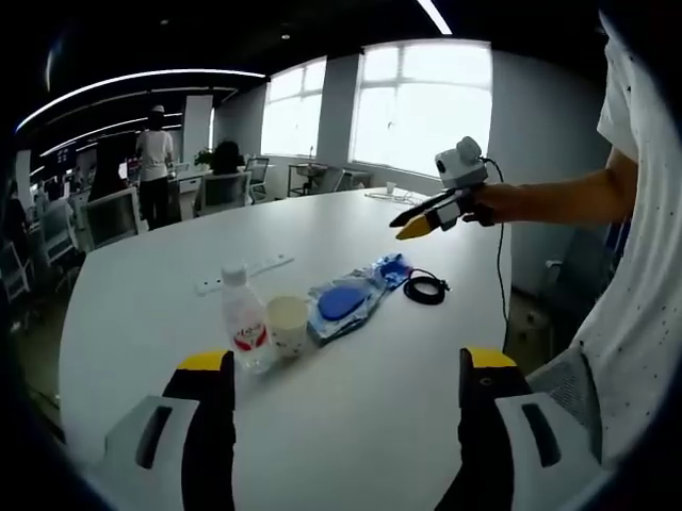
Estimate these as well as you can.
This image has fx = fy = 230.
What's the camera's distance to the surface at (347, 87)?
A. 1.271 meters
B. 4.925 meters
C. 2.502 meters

C

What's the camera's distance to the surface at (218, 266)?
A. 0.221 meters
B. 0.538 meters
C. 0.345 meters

B

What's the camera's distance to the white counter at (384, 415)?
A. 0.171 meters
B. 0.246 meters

B

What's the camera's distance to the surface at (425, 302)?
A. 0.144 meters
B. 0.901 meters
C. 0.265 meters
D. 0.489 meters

D

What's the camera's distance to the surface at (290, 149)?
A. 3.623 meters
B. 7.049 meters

A

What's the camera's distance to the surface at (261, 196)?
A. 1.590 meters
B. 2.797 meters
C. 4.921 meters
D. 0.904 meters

B

